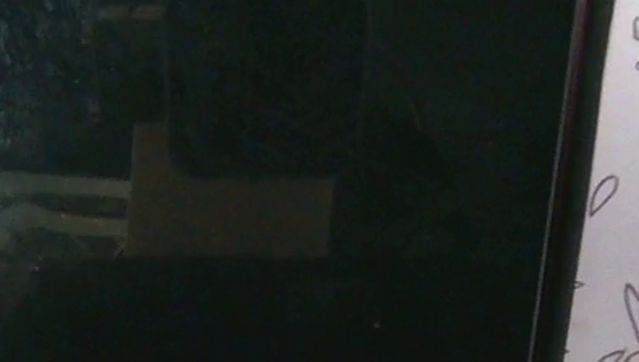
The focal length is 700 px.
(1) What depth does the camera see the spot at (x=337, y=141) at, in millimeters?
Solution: That's 85 mm.
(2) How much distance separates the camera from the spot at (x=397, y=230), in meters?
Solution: About 0.088 m.
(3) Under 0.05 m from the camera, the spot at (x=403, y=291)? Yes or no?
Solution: No
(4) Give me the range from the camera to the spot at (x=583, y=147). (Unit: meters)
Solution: Its depth is about 0.092 m.
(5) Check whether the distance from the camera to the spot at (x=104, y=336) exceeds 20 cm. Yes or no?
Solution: No
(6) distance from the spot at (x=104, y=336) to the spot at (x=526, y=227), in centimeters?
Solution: 5.5 cm or so.
